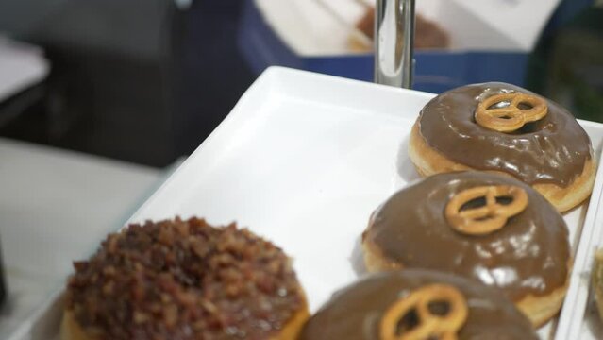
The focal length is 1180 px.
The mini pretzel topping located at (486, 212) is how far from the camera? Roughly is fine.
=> 54 cm
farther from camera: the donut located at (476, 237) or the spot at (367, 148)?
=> The spot at (367, 148)
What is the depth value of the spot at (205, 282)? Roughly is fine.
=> 49 cm
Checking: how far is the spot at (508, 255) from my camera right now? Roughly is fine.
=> 53 cm
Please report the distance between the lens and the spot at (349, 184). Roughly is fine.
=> 63 cm
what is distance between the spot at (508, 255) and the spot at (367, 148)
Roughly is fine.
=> 15 cm
